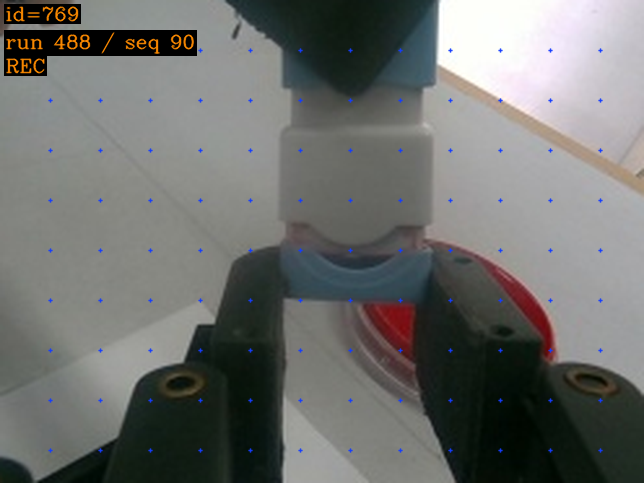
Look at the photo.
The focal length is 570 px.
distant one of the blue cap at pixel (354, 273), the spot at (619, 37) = The spot at (619, 37).
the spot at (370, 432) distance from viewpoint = 7 inches.
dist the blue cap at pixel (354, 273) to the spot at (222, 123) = 9 inches.
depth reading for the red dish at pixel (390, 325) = 8 inches.
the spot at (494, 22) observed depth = 65 inches.
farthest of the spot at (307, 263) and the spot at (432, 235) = The spot at (432, 235).
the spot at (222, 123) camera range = 12 inches.
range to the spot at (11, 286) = 7 inches.
